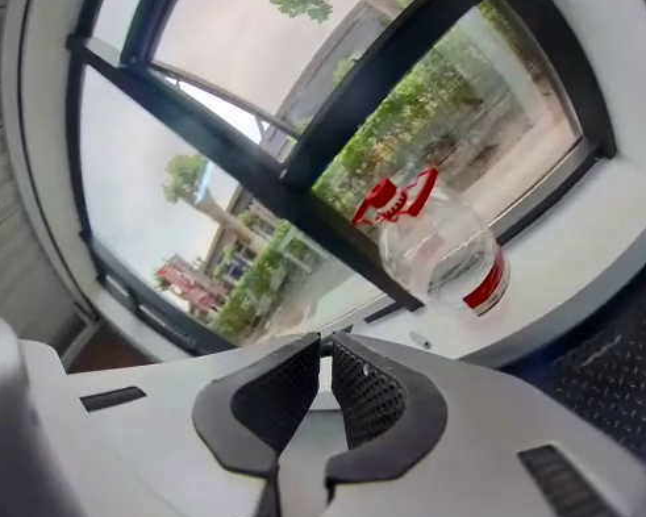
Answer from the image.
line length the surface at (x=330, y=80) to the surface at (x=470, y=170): 520 millimetres
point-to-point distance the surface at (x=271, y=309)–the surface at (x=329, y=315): 478 millimetres
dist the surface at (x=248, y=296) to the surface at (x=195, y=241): 530 millimetres
